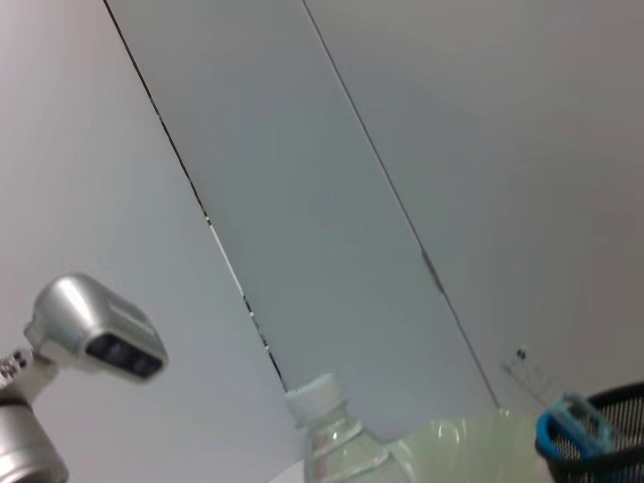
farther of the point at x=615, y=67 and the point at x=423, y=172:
the point at x=423, y=172
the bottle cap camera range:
340 millimetres
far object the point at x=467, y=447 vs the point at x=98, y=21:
the point at x=98, y=21
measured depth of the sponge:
sponge not found
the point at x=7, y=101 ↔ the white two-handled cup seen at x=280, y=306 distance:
white two-handled cup not visible
